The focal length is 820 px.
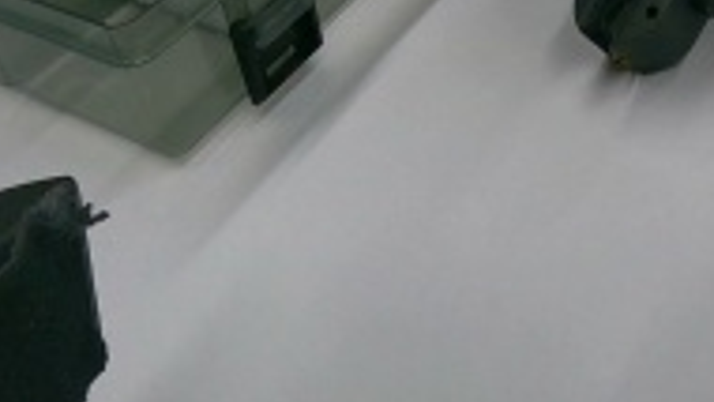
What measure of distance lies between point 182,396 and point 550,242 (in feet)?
0.276

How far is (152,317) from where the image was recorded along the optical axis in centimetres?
17.9

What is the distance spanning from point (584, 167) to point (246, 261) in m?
0.081

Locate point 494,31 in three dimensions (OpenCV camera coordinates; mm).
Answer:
(39, -47, 229)

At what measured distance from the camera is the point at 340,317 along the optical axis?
0.563 feet

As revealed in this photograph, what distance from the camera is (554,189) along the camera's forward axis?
187 millimetres

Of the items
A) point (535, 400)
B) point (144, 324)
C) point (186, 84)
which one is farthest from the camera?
point (186, 84)

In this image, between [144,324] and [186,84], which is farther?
[186,84]

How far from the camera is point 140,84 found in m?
0.189

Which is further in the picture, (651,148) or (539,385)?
(651,148)

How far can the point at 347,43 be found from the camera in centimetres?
23.4

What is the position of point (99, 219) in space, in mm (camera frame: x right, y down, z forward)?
(-60, 5, 195)

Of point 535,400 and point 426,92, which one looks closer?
point 535,400

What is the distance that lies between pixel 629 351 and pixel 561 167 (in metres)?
0.052

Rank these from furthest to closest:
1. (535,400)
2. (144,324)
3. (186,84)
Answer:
(186,84)
(144,324)
(535,400)

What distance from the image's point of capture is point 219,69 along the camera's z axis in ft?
0.671

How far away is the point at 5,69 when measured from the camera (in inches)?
9.09

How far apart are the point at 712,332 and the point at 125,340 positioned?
0.397 ft

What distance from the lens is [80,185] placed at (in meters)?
0.210

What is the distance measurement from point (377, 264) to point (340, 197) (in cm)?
2.3

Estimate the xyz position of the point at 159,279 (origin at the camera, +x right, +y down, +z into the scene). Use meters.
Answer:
(-0.044, 0.018, 0.186)

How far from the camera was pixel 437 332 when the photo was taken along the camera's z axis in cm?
16.5

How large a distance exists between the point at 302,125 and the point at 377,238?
44 mm
